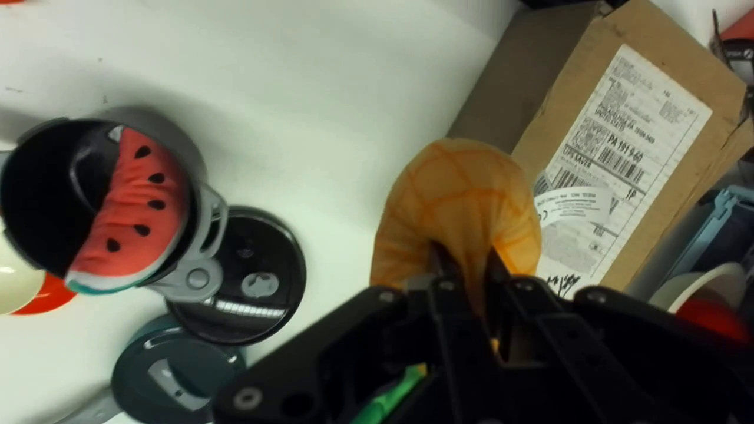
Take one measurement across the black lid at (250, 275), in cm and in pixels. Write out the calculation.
True size ≈ 12.0 cm
Edge pixels: (207, 340), (285, 226)
Size in the image = sqrt((285 - 207)^2 + (340 - 226)^2) = 138 px
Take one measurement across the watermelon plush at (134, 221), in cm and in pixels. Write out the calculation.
True size ≈ 10.3 cm
Edge pixels: (112, 292), (158, 145)
Size in the image = sqrt((158 - 112)^2 + (292 - 145)^2) = 154 px
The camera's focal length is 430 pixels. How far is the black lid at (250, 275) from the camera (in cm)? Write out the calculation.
Distance = focal length * true size / size in the image = 430 * 12.0 / 138 = 37.4 cm
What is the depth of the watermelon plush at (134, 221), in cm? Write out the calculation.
Distance = focal length * true size / size in the image = 430 * 10.3 / 154 = 28.8 cm
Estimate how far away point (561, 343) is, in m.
0.10
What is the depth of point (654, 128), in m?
0.32
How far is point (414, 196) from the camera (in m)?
0.17
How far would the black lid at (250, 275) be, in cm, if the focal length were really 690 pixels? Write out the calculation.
Distance = focal length * true size / size in the image = 690 * 12.0 / 138 = 60.0 cm
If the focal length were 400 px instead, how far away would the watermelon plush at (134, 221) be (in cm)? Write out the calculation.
Distance = focal length * true size / size in the image = 400 * 10.3 / 154 = 26.8 cm
